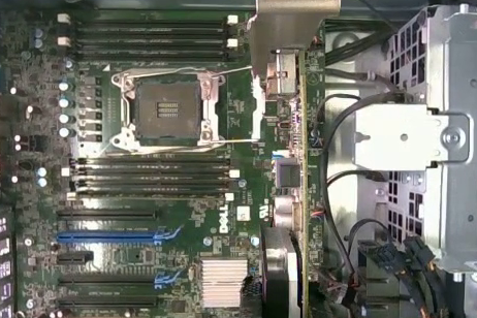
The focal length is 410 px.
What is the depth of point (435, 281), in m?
0.294
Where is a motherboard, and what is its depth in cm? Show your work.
Pixel: (149, 158)
Edges: (2, 183), (317, 183)
Span in pixels = 317 − 2 = 315 px
Real span ≈ 28.8 cm
Depth = focal length × real span ÷ span in pixels = 410 × 28.8 ÷ 315 = 37.5 cm
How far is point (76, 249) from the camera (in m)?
0.374
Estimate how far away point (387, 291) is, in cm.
30.9
